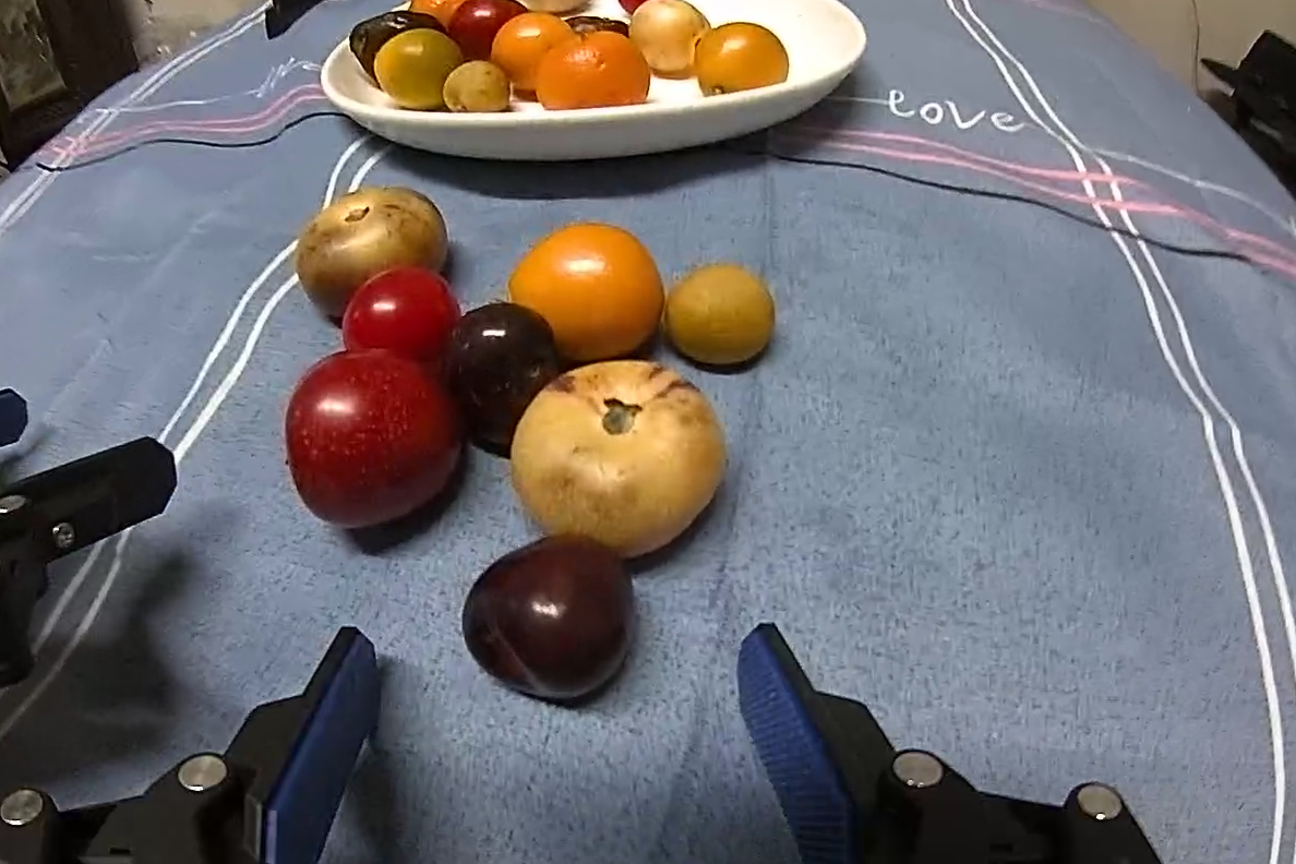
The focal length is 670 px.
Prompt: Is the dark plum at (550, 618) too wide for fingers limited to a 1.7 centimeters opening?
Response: Yep.

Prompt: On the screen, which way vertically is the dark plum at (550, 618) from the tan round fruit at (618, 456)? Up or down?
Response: down

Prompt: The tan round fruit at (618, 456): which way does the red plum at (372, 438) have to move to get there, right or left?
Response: right

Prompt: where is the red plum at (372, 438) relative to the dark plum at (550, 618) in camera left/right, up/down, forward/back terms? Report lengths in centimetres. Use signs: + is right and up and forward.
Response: [-3.4, 3.0, 1.8]

